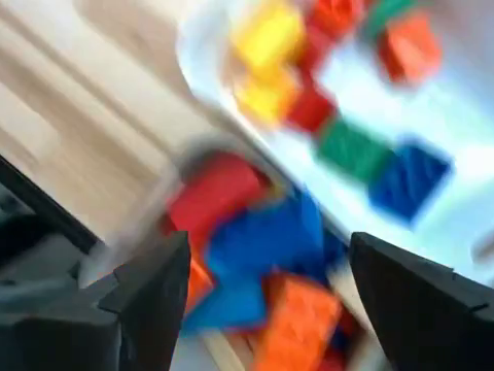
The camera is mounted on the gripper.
In the left-right direction, how far is the blue brick @ column 416, row 170 from the fingers?
=> 10.1 centimeters to the right.
In the left-right direction, how far is the orange block @ column 409, row 46 from the fingers?
=> 8.6 centimeters to the right.
In the left-right direction, how far is the tray @ column 489, row 228 from the fingers?
=> 12.9 centimeters to the right.
How far to go forward till I'm level with the blue brick @ column 416, row 170?
=> 11.0 centimeters.
How far in the gripper's pointing direction does the orange block @ column 409, row 46 lie beyond the fingertips?
=> 11.5 centimeters.
What's the forward offset of the tray @ column 489, row 228 from the fingertips along the tool axis?
=> 7.3 centimeters.
